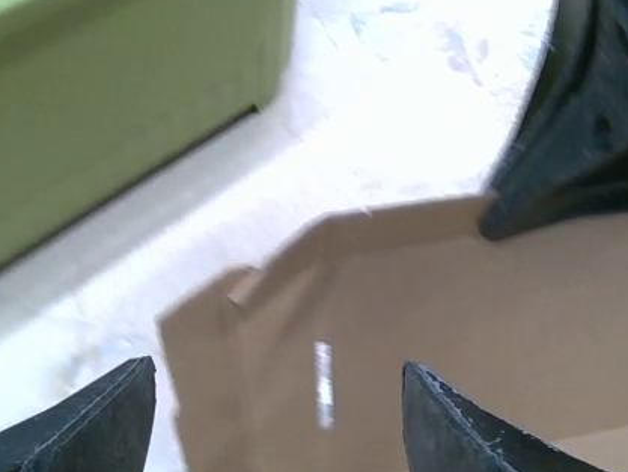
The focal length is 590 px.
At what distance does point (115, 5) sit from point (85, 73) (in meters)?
0.034

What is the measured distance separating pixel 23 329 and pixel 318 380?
0.184 meters

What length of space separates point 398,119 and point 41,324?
0.263 meters

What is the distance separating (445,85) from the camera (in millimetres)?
433

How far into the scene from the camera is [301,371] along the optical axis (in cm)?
22.8

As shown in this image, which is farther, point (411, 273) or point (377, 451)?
point (377, 451)

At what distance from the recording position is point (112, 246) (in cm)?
35.0

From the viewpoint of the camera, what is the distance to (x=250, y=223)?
363mm

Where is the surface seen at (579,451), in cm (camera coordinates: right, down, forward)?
(13.6, 11.0, 29.2)

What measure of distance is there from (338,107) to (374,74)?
0.141 ft

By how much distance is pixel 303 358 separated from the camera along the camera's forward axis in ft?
0.738

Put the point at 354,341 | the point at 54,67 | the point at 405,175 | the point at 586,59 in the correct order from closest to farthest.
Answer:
1. the point at 586,59
2. the point at 354,341
3. the point at 54,67
4. the point at 405,175

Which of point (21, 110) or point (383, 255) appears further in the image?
point (21, 110)

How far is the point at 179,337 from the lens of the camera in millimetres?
200

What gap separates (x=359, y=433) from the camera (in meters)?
0.257

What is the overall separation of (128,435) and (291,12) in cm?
29.2

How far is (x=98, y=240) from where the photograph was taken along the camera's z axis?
0.352 meters

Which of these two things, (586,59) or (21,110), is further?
(21,110)

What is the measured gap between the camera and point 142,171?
35.2cm

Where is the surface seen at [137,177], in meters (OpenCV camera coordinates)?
(-0.112, -0.037, 0.377)

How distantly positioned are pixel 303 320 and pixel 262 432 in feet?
0.204

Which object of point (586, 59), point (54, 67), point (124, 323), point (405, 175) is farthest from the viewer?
point (405, 175)

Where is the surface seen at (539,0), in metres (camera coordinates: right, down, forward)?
(0.183, -0.190, 0.489)
